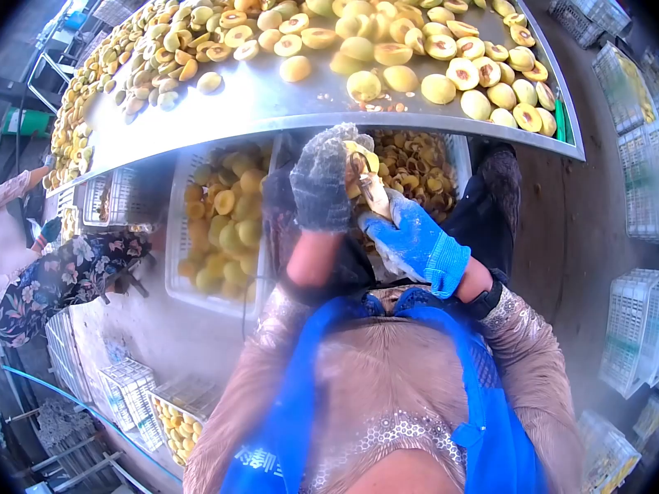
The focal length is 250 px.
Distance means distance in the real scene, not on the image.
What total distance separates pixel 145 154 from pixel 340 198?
0.63 metres

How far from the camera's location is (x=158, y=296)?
108.4cm

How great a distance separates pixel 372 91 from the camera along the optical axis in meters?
0.39

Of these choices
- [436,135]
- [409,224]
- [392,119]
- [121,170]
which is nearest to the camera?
[409,224]

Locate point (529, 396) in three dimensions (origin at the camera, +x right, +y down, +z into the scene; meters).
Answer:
(0.212, 0.156, 0.168)

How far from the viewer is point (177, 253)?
70.1 cm

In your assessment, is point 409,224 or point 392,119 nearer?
point 409,224

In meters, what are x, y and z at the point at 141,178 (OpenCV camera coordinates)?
(-0.859, -0.320, 0.895)

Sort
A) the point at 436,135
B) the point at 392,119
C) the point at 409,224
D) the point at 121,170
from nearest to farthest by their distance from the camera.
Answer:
the point at 409,224 < the point at 392,119 < the point at 436,135 < the point at 121,170

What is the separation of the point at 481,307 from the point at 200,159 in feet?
2.82

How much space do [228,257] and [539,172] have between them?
3.515 feet

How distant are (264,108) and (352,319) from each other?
43.2cm

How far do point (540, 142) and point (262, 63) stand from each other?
1.915 feet

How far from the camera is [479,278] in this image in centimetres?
23.1

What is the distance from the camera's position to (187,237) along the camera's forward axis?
2.389 ft

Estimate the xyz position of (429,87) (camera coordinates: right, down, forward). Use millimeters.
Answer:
(183, -292, 369)

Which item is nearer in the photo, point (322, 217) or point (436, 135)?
point (322, 217)

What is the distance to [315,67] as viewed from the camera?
0.43 metres

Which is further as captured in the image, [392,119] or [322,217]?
[392,119]

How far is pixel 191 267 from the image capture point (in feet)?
2.42

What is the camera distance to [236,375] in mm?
268

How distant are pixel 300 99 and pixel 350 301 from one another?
0.39 metres

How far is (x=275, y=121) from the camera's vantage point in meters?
0.40
